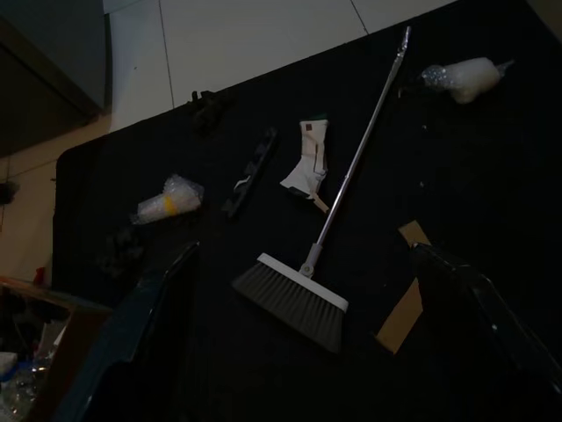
Measured from the camera, pixel x=218, y=63 is 93.4cm away.
The distance from the camera to pixel x=102, y=14 is 107.4cm.
Pixel x=53, y=183 sits 92.1cm from the camera.
The Euclidean distance from pixel x=102, y=14 to pixel x=26, y=215 measures 65.6cm.
The estimated depth of pixel x=66, y=62 from the camera is 82.1cm.
As the crow flies, pixel x=13, y=148 to pixel x=66, y=62 is 34.6cm.
